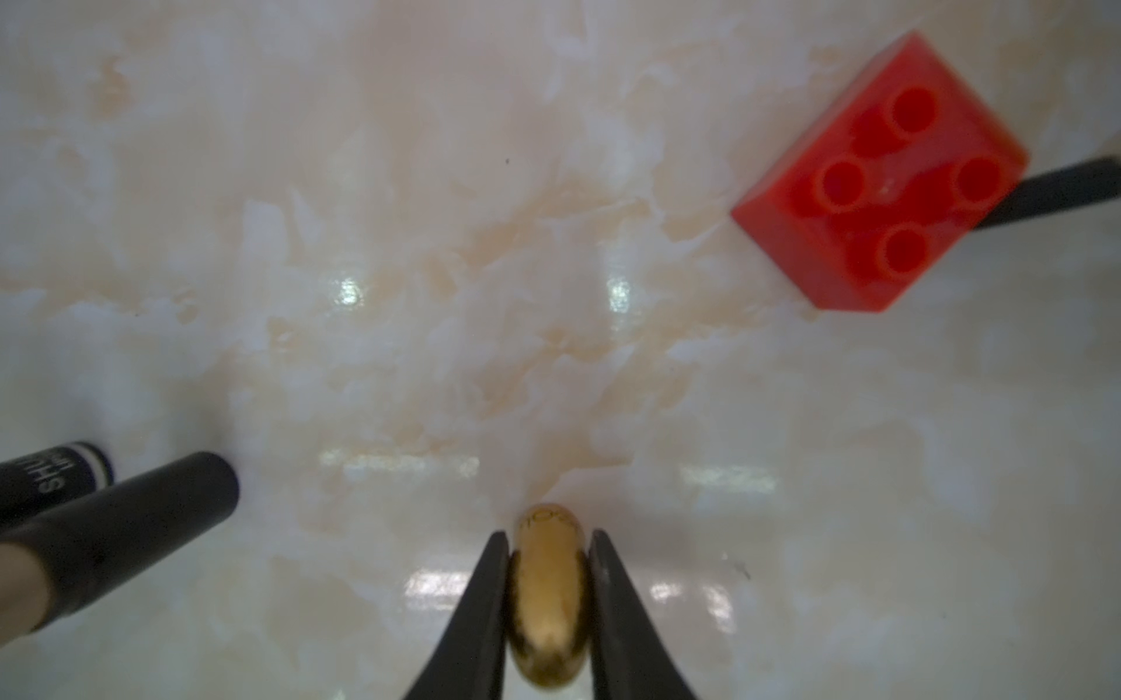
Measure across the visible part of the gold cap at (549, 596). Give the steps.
Actual size ≈ 1.5 cm
Edges: (511, 596), (588, 596)
Apparent size = 588 − 511 = 77 px
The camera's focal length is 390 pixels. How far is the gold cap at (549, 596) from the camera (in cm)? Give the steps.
Depth = focal length × actual size ÷ apparent size = 390 × 1.5 ÷ 77 = 7.6 cm
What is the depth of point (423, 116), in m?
0.099
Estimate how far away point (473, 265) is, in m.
0.101
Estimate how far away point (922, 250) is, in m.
0.073
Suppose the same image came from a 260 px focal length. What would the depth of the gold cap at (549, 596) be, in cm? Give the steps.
Depth = focal length × actual size ÷ apparent size = 260 × 1.5 ÷ 77 = 5.1 cm
